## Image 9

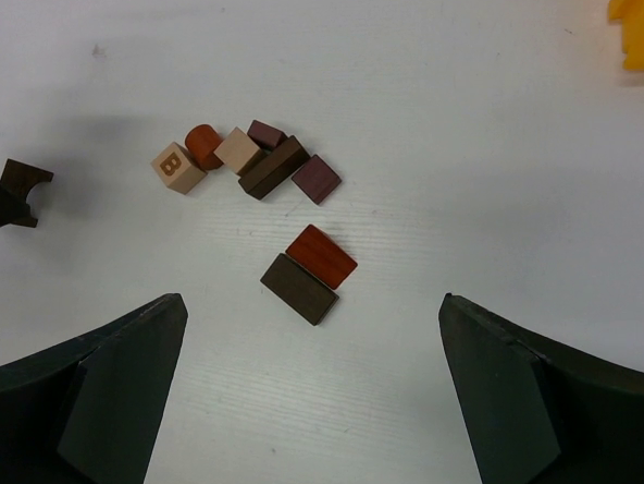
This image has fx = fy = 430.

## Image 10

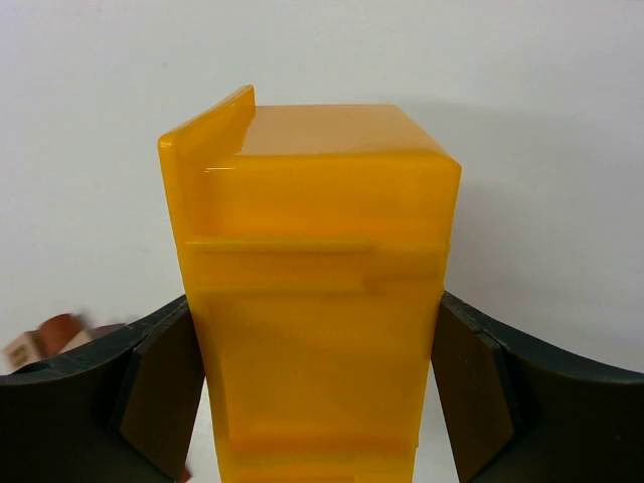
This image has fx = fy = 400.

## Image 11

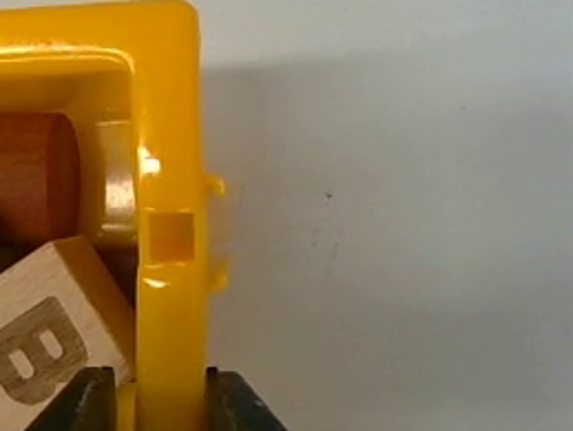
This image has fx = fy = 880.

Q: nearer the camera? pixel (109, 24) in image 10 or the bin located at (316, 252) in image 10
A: bin located at (316, 252) in image 10
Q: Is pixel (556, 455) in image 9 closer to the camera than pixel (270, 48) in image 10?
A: yes
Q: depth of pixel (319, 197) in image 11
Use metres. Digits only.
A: 0.204
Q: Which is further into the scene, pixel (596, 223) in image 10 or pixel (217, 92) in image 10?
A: pixel (217, 92) in image 10
